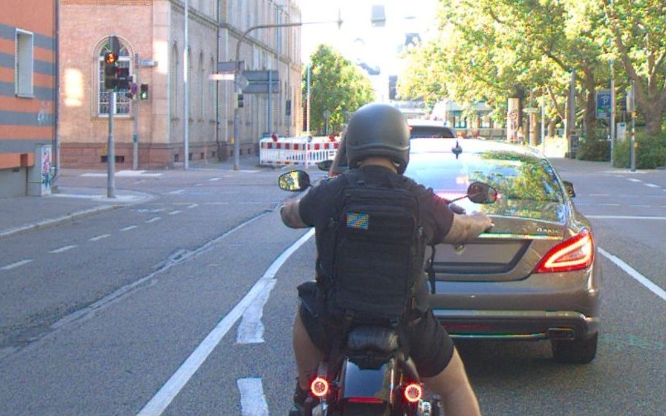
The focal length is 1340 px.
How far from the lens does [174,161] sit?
49.2m

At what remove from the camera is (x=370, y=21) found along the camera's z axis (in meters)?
51.5

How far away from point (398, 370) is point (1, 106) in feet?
78.8

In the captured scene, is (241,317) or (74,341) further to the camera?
(241,317)

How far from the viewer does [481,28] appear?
3011 inches

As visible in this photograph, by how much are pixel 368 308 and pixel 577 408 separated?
294cm

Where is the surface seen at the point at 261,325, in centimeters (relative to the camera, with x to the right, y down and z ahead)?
(-56, 89, 1077)

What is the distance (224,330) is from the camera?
10478 mm

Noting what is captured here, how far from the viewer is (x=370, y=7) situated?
51.6 metres

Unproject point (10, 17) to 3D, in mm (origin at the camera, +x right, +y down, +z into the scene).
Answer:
(-6658, -3764, 28088)

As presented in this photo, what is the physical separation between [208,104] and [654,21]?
19348 mm

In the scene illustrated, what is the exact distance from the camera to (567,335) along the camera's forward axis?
811 centimetres

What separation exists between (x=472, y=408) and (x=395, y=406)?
925 mm

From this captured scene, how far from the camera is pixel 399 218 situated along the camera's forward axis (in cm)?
486

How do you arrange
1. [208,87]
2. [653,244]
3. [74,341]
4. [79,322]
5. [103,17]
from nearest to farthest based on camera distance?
[74,341]
[79,322]
[653,244]
[103,17]
[208,87]

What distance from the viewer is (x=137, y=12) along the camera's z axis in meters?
48.6

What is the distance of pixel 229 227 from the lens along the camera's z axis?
72.1 feet

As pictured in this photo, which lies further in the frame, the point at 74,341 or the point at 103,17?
the point at 103,17

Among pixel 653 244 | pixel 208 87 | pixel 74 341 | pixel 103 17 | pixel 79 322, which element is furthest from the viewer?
pixel 208 87

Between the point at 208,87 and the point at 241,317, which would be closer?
the point at 241,317

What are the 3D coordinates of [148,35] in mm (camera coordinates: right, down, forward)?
(-6630, -5934, 48620)

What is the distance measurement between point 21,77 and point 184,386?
22.8 metres

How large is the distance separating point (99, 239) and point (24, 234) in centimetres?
190
